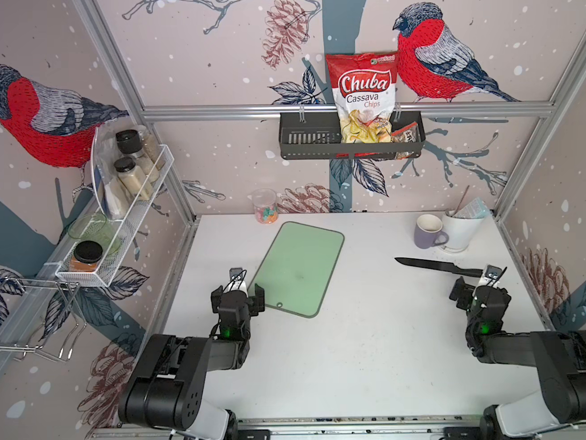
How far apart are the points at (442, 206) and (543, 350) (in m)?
0.834
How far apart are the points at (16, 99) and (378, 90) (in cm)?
75.3
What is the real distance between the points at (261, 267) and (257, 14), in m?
0.699
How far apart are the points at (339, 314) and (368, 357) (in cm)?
14.9
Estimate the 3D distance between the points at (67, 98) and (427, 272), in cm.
105.1
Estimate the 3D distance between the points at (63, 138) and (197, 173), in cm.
44.0
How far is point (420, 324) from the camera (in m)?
0.945
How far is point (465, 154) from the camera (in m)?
1.119
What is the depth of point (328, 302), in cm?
99.3
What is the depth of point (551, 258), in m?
0.994
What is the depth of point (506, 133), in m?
1.042
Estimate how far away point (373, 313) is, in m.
0.964
